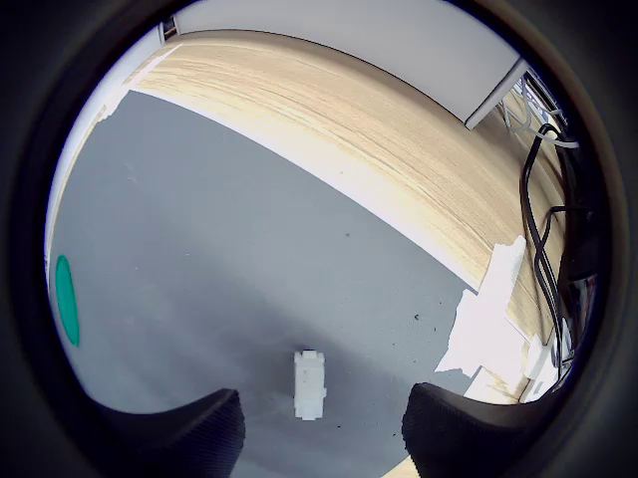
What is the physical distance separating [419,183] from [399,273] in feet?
0.150

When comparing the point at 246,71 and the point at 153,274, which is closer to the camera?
the point at 153,274

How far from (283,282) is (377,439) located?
0.097 metres

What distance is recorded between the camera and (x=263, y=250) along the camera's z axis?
0.119 metres

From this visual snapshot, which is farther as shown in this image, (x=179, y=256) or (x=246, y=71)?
(x=246, y=71)

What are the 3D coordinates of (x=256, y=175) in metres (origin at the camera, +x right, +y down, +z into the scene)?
(-0.030, -0.033, 0.124)

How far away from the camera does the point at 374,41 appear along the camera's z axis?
116 millimetres

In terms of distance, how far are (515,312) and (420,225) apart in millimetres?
88

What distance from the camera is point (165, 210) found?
11.9 centimetres

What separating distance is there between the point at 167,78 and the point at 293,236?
17.6cm

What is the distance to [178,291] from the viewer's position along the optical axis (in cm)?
11.3

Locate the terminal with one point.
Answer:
(309, 383)

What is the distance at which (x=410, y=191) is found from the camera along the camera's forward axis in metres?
0.128

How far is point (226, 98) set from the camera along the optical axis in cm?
13.2

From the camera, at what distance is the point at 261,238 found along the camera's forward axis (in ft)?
0.392

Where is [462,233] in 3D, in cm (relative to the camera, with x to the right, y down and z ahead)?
(7.0, -0.7, 12.6)

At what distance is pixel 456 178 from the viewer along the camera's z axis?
13.1 centimetres
